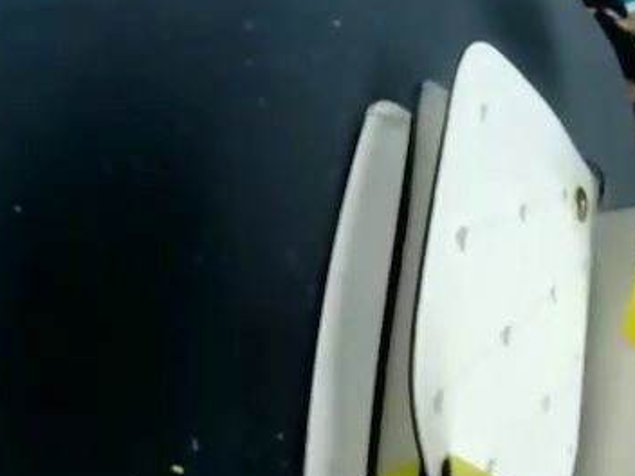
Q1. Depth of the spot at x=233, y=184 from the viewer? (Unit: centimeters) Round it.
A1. approximately 13 centimeters

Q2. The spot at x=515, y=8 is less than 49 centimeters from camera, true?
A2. yes

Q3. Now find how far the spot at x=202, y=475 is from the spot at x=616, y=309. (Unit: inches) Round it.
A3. approximately 8 inches

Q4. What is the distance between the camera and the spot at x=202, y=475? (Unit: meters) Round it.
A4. approximately 0.10 meters

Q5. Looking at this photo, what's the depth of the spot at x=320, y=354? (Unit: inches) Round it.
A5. approximately 5 inches

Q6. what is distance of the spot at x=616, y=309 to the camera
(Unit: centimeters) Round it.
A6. approximately 15 centimeters

